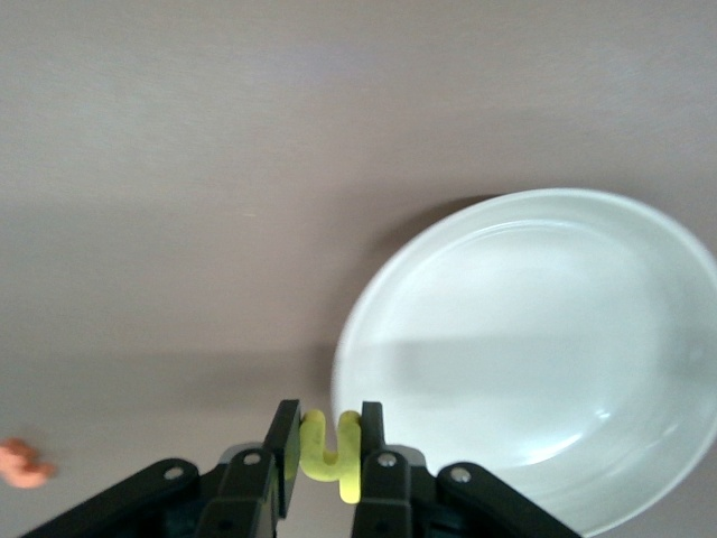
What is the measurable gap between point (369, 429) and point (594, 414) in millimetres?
168

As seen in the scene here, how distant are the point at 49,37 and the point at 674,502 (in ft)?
1.37

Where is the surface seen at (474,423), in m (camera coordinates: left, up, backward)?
(-0.063, -0.084, -0.239)

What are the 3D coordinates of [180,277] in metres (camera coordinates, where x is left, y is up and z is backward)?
(0.092, -0.003, -0.221)

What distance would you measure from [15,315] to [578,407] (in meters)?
0.31

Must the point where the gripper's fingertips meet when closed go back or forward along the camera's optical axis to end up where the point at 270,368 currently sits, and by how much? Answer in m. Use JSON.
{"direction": "forward", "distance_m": 0.071}

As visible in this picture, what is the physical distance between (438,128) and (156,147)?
0.440 ft

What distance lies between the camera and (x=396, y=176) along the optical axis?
210 mm

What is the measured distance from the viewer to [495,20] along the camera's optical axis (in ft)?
0.63

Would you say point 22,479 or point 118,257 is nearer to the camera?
point 118,257

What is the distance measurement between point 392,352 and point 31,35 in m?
0.22

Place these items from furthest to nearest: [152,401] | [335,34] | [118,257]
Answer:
[152,401]
[118,257]
[335,34]

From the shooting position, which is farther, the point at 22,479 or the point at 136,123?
the point at 22,479

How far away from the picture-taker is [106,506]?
3.87 inches

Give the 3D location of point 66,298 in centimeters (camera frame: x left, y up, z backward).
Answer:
(15.3, -1.5, -22.3)

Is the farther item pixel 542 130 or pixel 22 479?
pixel 22 479

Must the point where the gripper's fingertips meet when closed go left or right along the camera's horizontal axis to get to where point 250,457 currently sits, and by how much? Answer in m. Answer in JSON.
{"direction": "left", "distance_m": 0.019}

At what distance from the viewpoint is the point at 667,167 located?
210mm

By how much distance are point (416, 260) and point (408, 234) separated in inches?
0.83

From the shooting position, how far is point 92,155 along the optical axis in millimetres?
205

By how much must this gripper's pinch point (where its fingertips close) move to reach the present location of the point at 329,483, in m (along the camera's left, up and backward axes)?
(0.008, -0.066, -0.091)

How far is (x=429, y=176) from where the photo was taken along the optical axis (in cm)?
21.0

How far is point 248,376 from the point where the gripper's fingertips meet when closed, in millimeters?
89

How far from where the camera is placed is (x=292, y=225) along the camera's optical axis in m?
0.21

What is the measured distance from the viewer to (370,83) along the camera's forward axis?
19.9 cm

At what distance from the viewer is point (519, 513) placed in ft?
0.31

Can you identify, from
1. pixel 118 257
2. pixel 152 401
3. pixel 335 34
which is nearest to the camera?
pixel 335 34
